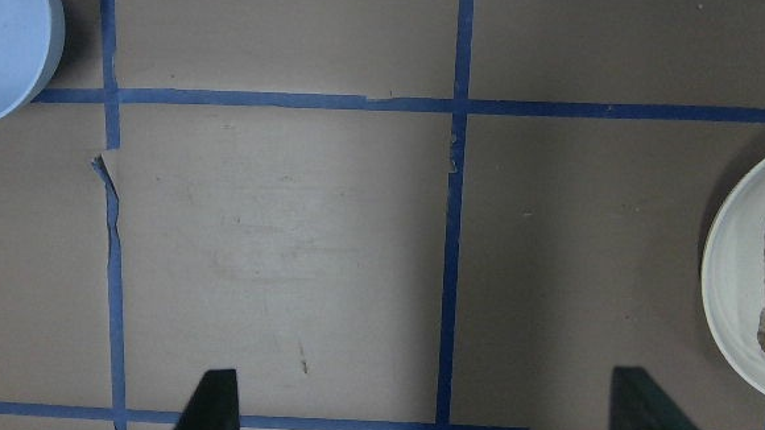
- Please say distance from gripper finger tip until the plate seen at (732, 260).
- Approximately 35.4 centimetres.
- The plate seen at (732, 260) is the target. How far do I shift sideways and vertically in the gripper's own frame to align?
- Right 23.8 centimetres; down 3.7 centimetres.
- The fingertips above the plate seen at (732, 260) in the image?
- No.
